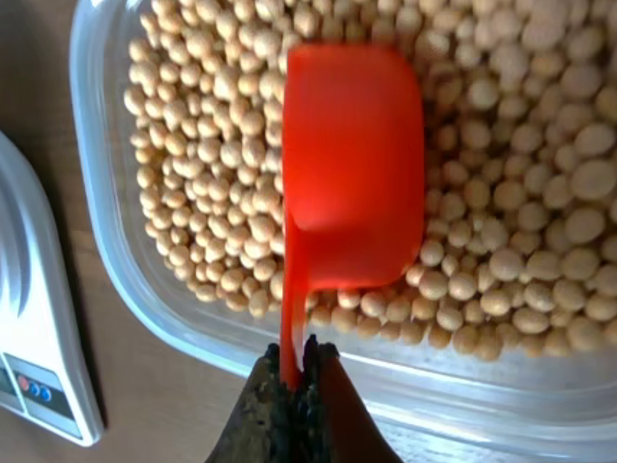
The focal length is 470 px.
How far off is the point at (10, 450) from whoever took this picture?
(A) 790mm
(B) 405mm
(B) 405mm
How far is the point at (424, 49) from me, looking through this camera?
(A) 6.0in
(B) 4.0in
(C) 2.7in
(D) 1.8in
(B) 4.0in
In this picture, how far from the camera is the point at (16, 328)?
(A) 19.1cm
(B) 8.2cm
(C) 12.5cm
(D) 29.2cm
(D) 29.2cm
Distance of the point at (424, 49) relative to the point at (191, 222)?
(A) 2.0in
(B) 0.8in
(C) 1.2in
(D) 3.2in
(D) 3.2in
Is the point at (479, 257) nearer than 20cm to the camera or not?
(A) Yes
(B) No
(A) Yes
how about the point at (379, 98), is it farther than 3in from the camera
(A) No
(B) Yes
(B) Yes
